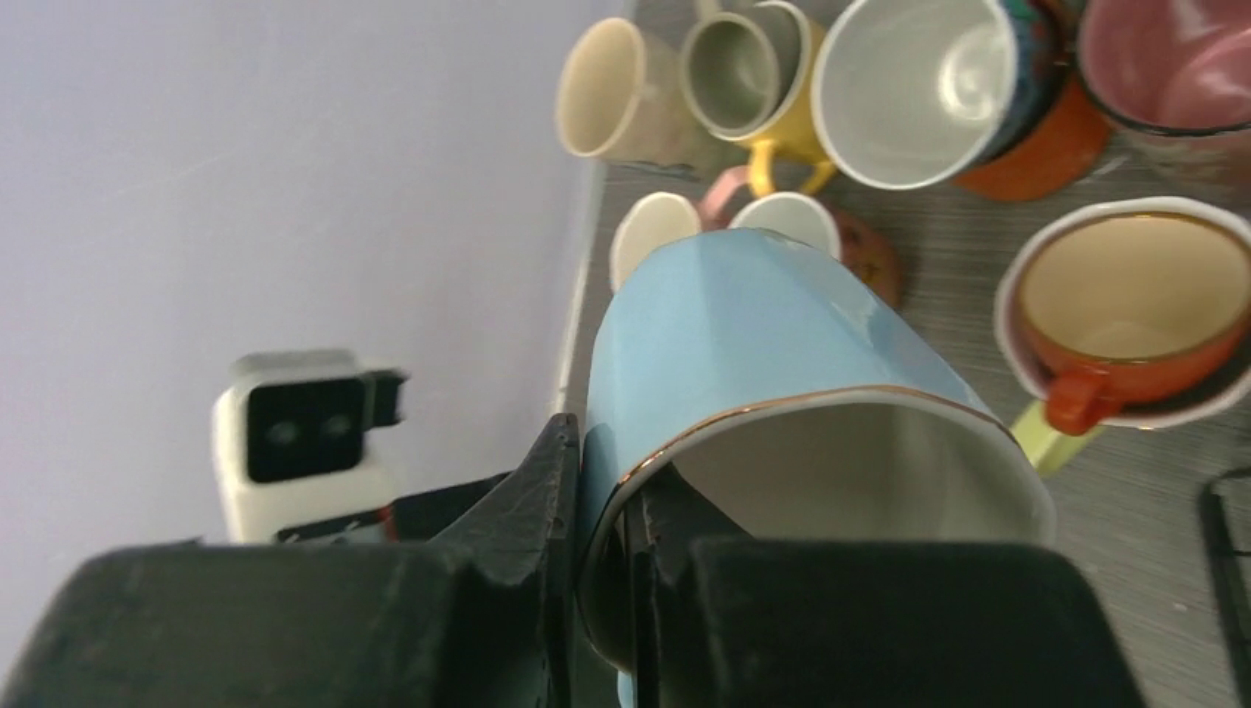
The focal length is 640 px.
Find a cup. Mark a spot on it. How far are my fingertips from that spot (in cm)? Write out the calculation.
Where the fingertips would meet: pixel (604, 439), depth: about 14.9 cm
Cup: pixel (940, 73), depth: about 25.7 cm
Forward = object depth - fingertip depth = 25.7 - 14.9 = 10.8 cm
Right of the fingertips: about 13.4 cm
Down from the fingertips: about -13.5 cm
Straight-line distance = sqrt(forward^2 + right^2 + down^2) = sqrt(10.8^2 + 13.4^2 + (-13.5)^2) = 21.9 cm
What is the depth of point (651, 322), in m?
0.138
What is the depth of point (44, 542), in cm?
50.4
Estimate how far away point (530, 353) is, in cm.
74.8
